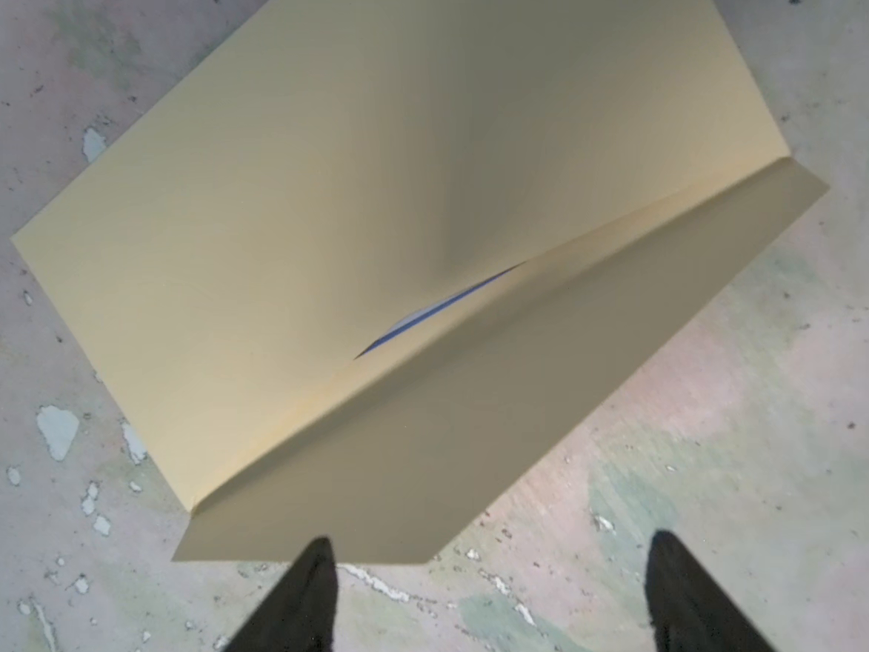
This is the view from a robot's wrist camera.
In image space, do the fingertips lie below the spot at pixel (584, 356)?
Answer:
Yes.
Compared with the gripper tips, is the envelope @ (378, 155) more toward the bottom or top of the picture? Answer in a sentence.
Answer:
The envelope @ (378, 155) is closer to the top edge than the gripper tips.
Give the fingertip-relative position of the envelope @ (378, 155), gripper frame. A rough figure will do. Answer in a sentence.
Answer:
Along the gripper's own axes, the envelope is offset from the fingertips by 3 cm left, 5 cm up and 8 cm forward.
